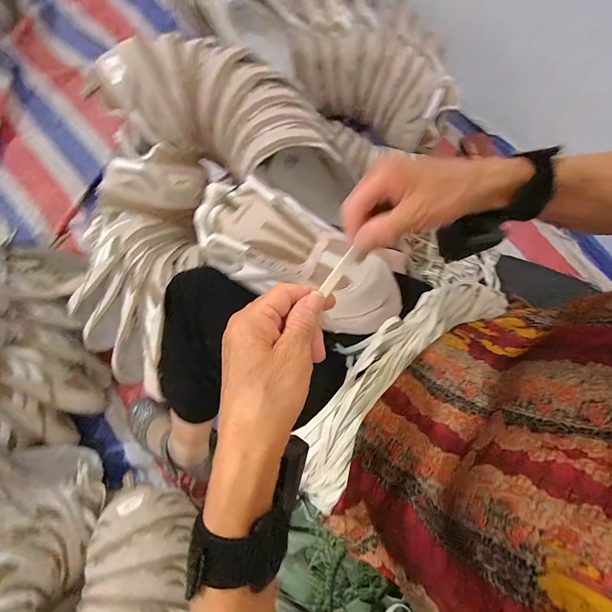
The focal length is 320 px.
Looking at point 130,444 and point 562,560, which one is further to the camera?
point 130,444

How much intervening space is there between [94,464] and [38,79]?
0.95 meters

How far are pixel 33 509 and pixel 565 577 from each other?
0.63 m

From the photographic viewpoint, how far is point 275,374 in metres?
0.17

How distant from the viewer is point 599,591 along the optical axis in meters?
0.13

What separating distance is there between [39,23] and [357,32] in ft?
2.94

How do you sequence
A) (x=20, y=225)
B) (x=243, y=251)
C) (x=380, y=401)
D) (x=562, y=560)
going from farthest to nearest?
(x=20, y=225) > (x=243, y=251) > (x=380, y=401) > (x=562, y=560)

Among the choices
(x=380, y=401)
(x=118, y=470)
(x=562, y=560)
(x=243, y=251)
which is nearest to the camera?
(x=562, y=560)

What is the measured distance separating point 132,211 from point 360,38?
487mm

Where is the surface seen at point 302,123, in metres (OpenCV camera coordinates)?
(-0.005, -0.249, 0.434)

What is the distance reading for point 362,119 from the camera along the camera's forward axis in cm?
62.5

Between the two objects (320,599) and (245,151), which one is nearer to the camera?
(245,151)

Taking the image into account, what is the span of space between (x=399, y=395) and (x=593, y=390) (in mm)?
156

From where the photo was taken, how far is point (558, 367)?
0.730 feet

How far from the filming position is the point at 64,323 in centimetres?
61.1

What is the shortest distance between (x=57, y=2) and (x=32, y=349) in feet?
3.21

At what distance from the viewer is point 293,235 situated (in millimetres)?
366

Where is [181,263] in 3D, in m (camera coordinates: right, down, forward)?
(-0.190, -0.065, 0.484)

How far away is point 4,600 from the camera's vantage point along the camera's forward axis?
0.40m

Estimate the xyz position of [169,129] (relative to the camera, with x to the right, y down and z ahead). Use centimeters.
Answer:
(-18.6, -24.0, 43.3)

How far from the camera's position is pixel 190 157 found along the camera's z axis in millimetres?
459

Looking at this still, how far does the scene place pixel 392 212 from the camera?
220mm
